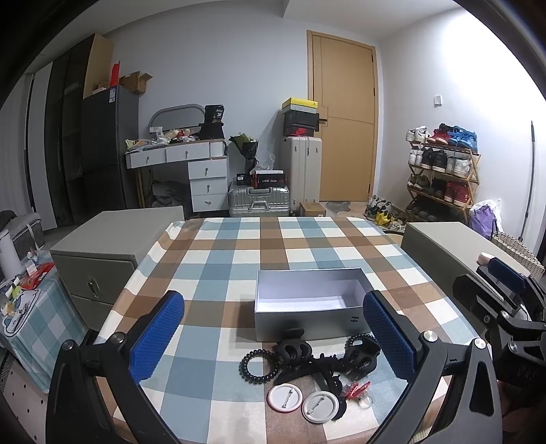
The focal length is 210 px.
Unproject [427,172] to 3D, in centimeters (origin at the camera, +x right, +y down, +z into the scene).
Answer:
(133.3, -52.7, 141.5)

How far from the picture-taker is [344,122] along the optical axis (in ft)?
6.745

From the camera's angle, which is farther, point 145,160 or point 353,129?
point 353,129

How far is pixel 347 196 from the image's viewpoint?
244.4 cm

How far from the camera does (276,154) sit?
83.57 inches

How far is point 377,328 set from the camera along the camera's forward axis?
3.38 inches

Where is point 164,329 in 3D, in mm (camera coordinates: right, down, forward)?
(-50, 44, 79)

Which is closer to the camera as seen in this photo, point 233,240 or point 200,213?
point 233,240

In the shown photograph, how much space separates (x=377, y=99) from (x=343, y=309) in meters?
2.681

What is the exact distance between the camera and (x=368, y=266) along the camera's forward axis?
45.3cm

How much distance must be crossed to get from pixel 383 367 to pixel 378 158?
260.3cm

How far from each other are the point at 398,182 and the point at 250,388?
7.881 feet

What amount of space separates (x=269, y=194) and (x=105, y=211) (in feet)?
3.743

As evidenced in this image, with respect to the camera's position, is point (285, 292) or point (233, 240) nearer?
point (285, 292)

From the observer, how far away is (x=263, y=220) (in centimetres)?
71.4

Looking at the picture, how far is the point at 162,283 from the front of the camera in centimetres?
38.5

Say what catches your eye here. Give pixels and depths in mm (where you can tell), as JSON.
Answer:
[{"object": "black coil hair tie", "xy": [254, 364]}, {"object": "shoe rack", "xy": [440, 171], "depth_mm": 1124}]

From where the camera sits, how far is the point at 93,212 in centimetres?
157.8
